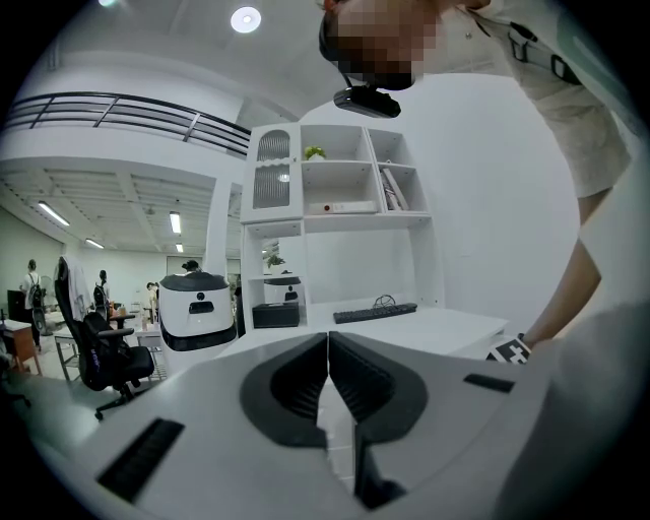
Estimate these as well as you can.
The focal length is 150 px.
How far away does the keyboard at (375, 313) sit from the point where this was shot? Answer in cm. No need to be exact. 76 cm
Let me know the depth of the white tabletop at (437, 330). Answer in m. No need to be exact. 0.45 m
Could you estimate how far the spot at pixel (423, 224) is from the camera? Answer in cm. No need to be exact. 81 cm
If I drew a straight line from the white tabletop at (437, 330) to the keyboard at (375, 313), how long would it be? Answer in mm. 340 mm
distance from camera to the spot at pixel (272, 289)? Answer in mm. 1402 mm
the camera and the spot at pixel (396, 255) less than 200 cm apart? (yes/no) yes
